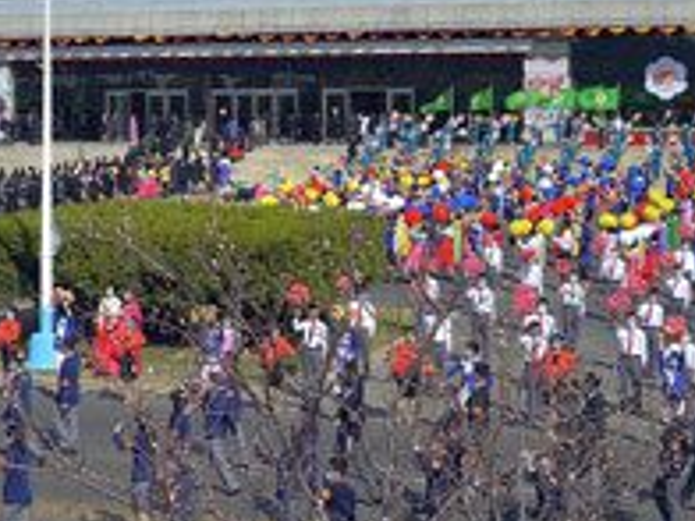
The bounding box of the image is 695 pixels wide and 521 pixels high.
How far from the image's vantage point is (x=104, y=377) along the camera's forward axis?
80.8 ft

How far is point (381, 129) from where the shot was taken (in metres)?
53.2

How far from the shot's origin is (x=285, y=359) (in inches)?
565

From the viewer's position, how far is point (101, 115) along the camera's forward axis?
214 ft

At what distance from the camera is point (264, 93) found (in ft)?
207

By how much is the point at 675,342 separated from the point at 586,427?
29.3 ft

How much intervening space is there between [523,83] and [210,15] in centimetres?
1130

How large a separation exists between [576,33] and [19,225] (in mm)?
32762

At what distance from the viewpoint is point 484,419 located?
10066mm

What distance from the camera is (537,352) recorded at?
1940 cm

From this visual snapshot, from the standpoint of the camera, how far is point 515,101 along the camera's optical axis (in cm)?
5710

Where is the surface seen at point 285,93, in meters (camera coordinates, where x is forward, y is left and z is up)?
(62.83, 2.25, 6.03)

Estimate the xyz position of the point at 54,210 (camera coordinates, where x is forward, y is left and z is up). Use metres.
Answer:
(29.46, 4.97, 0.84)

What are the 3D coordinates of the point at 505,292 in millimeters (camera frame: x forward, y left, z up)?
(29980, -2709, -546)

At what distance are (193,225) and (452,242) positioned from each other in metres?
4.78

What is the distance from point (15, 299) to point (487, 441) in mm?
19926

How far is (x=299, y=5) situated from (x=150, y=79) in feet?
23.5

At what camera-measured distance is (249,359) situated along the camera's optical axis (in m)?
24.9
